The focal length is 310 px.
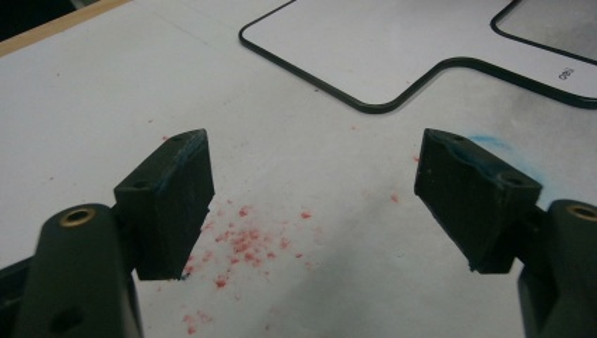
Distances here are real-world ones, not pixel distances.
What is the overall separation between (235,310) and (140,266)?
64 mm

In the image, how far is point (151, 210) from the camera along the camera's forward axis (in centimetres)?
7.3

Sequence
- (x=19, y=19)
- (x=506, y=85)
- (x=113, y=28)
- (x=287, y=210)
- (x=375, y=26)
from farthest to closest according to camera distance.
(x=19, y=19) > (x=113, y=28) > (x=375, y=26) > (x=506, y=85) > (x=287, y=210)

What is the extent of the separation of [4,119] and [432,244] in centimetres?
30.8

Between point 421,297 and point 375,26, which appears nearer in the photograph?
point 421,297

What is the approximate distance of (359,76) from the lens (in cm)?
20.9

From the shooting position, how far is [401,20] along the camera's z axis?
246 millimetres

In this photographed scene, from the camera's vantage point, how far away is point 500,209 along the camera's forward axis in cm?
7.3

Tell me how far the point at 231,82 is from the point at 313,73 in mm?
61

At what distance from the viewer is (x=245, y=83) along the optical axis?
22.4 centimetres

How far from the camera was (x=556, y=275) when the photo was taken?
60mm

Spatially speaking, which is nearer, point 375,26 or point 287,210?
point 287,210

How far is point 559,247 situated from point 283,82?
0.618ft

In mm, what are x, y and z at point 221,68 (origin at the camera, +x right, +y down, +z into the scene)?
(-61, -80, 240)

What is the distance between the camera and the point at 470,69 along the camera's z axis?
20.6cm

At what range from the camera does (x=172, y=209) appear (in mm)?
79

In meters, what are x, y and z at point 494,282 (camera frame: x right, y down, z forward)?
(0.081, 0.047, 0.126)

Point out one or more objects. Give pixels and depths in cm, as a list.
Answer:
- board [394,49]: 22.3 cm
